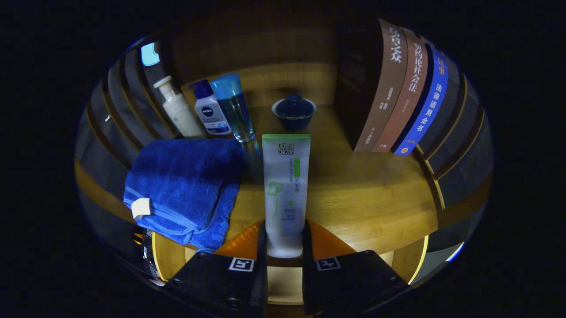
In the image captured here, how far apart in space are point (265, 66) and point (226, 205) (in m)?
0.289

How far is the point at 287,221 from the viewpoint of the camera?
113 millimetres

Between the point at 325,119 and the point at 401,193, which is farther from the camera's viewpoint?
the point at 325,119

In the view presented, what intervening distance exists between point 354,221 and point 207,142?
8.70 inches

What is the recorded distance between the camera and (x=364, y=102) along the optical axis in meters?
0.157

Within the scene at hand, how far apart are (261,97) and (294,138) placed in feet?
0.808

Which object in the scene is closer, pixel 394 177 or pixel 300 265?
pixel 300 265

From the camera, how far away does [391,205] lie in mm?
155

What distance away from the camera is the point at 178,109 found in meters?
0.176

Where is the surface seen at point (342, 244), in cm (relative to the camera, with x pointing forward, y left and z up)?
(8.2, -4.0, -6.5)

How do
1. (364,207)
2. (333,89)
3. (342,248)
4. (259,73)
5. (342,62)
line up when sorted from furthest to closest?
(333,89), (259,73), (342,62), (364,207), (342,248)

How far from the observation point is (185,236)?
11.9 cm

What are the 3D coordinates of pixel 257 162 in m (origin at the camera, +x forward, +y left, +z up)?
(0.218, 0.044, 0.004)

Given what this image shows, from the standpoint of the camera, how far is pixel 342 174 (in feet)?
0.635

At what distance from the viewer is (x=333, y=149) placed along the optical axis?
22.1cm

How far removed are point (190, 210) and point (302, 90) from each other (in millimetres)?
312

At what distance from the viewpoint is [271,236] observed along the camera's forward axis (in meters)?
0.112

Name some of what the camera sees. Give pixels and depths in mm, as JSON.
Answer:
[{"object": "folded blue towel", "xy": [185, 185], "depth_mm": 131}, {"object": "wooden countertop", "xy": [362, 194], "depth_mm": 172}]
